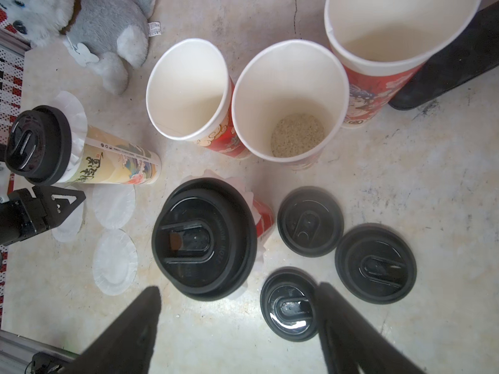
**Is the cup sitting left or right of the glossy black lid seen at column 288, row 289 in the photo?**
left

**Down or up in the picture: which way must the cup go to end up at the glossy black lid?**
down

